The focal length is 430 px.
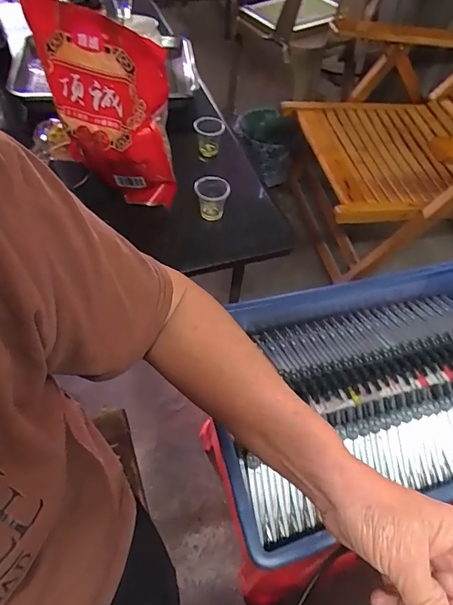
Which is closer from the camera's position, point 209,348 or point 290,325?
point 209,348

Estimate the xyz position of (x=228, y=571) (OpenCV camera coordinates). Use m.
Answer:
(0.004, 0.516, 0.841)

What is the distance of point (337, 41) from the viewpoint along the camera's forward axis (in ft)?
3.69

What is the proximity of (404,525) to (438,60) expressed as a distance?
52.15 inches

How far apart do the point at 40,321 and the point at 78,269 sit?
0.04m

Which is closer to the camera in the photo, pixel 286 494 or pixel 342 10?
pixel 286 494

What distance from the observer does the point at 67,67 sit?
513 millimetres

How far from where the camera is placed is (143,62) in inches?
18.71

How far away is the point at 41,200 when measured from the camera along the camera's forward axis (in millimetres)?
222

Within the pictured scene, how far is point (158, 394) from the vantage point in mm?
1002

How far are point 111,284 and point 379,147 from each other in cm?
108.9

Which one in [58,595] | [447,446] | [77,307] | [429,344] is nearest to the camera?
[77,307]

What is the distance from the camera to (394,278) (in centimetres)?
60.1

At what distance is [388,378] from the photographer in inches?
22.75

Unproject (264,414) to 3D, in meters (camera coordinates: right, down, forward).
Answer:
(0.027, 0.080, 0.312)

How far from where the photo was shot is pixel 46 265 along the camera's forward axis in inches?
8.68

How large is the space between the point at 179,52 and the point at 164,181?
435 mm

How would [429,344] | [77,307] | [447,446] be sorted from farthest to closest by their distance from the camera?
[429,344] > [447,446] > [77,307]

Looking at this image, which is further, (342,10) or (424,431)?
(342,10)

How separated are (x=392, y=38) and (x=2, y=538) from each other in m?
1.23

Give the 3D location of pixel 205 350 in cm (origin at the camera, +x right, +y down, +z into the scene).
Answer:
(-1.6, 3.7, 33.5)

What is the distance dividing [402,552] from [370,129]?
1148mm

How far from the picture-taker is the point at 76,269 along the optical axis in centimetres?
24.1
